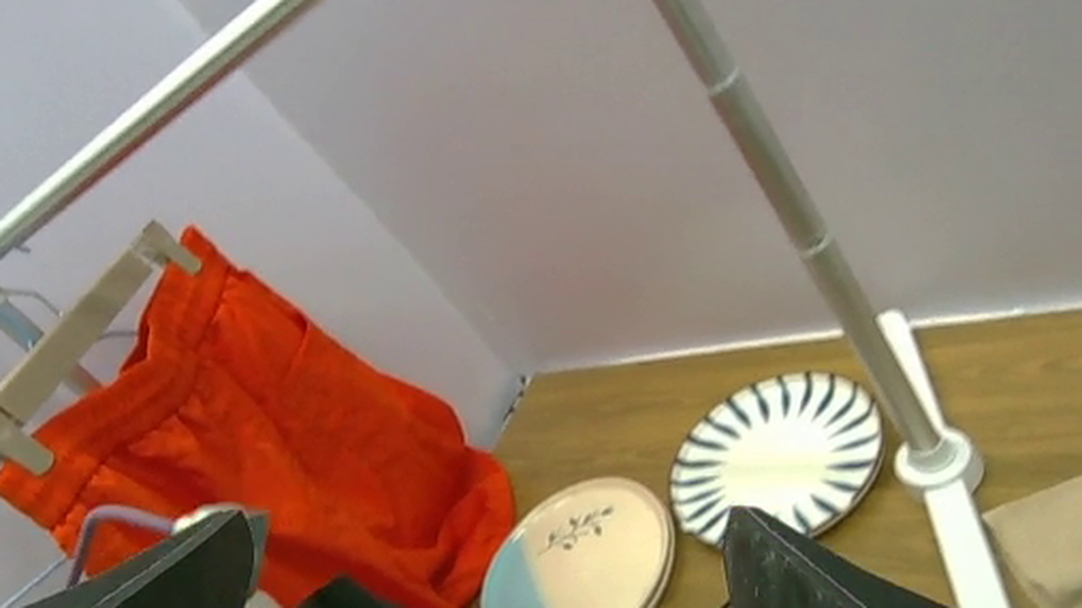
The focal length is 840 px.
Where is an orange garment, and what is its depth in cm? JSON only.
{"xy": [237, 404], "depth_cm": 70.3}
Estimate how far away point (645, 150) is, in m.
0.780
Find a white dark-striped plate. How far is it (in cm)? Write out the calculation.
Pixel: (792, 446)
Edge pixels: (672, 468), (882, 445)
Apparent size = √((882 - 672)² + (468 - 445)²) = 211 px
Physical size ≈ 19.7 cm
Depth = focal length · physical size / apparent size = 840 · 19.7 / 211 = 78.4 cm
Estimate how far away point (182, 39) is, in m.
0.876
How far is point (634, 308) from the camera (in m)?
0.955
